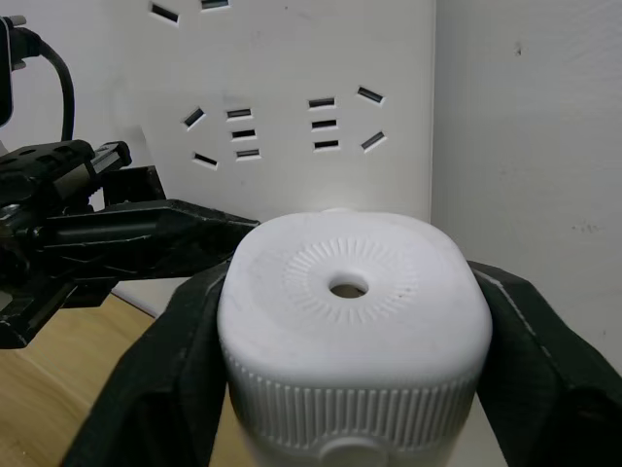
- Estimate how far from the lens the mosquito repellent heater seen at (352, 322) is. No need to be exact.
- 0.07 m
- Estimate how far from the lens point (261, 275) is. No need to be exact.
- 0.08 m
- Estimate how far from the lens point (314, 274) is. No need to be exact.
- 0.08 m
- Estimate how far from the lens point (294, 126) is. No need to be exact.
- 0.11 m
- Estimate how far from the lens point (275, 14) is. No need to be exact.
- 0.09 m
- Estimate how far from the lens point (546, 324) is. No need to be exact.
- 0.07 m
